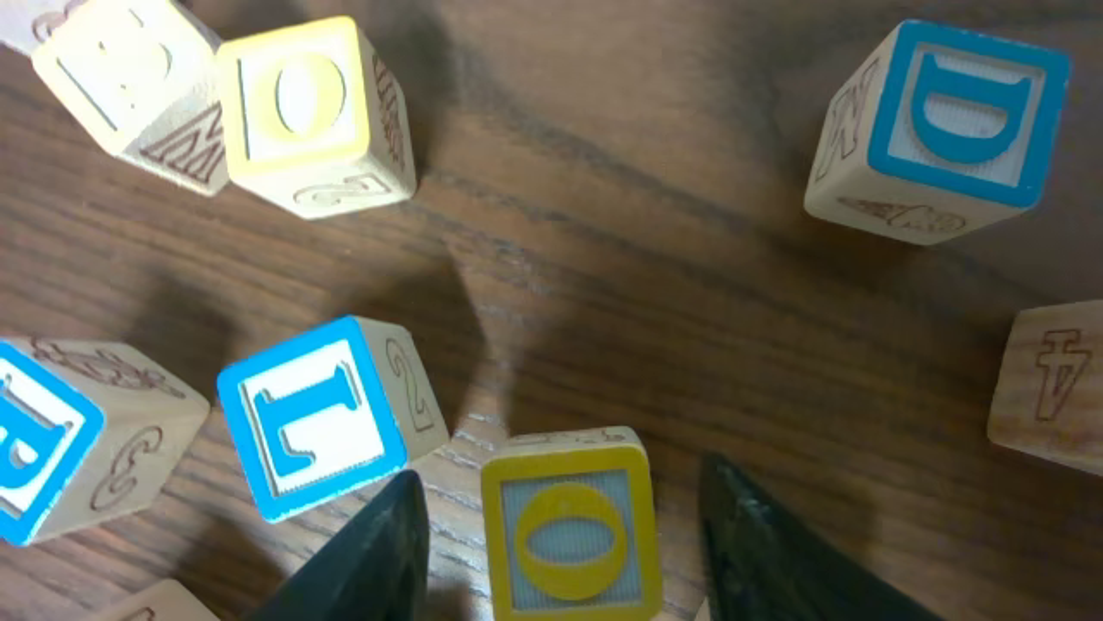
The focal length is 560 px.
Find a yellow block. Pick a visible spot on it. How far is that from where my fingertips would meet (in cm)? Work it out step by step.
Where the fingertips would meet: pixel (544, 513), depth ≈ 9.5 cm
Yellow block: pixel (564, 480), depth ≈ 9.6 cm
Ahead = object depth − fingertip depth = 9.6 − 9.5 = 0.1 cm
Right of the fingertips ≈ 0.3 cm
Down from the fingertips ≈ -0.5 cm
Distance = √(ahead² + right² + down²) = √(0.1² + 0.3² + (-0.5)²) = 0.6 cm
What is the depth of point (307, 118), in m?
0.108
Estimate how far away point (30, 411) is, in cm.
10.6
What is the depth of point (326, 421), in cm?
10.1
